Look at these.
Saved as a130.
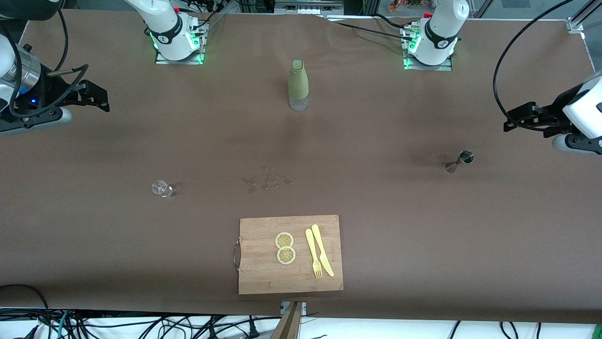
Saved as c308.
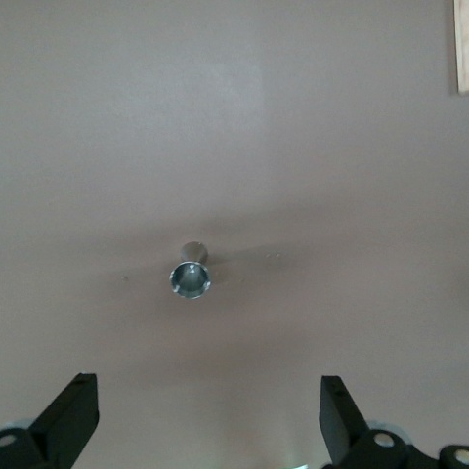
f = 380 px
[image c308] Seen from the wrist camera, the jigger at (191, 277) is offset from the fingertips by 47 mm to the left.
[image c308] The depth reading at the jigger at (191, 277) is 491 mm.
